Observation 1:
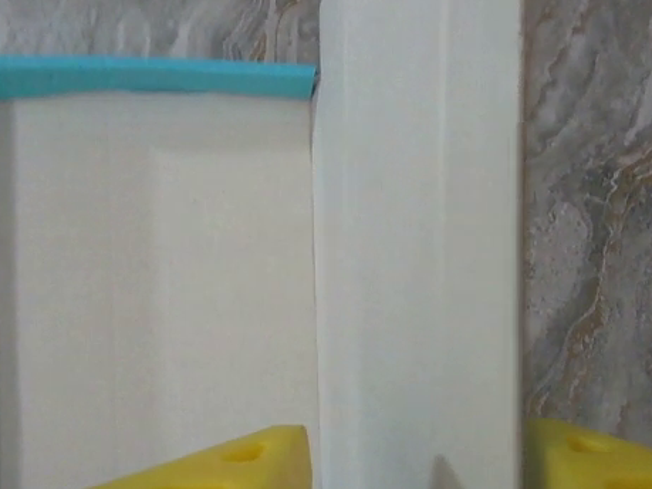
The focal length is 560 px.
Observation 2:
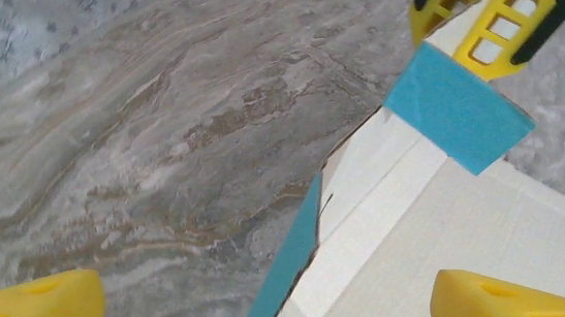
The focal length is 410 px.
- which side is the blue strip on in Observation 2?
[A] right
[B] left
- [A]
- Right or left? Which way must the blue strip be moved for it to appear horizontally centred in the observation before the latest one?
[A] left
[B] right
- [B]
